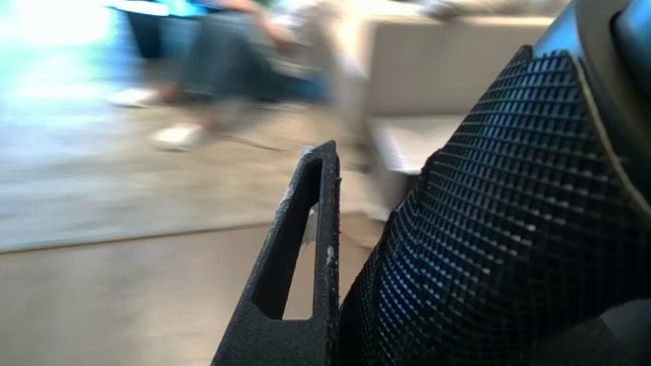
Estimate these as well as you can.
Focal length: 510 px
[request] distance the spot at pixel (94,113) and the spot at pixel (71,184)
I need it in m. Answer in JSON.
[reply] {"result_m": 0.56}
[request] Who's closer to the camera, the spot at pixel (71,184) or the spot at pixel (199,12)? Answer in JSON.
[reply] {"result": "spot at pixel (71,184)"}
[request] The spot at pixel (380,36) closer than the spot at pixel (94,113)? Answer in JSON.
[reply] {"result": true}
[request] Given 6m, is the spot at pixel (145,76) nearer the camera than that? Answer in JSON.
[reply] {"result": true}
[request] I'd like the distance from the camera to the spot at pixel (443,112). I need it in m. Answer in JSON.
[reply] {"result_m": 2.16}
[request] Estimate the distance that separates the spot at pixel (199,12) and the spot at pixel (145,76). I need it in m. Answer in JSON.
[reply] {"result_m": 0.60}
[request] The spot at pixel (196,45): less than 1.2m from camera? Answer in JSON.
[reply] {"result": false}
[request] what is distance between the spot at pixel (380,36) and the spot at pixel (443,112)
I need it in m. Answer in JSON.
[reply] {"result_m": 0.47}
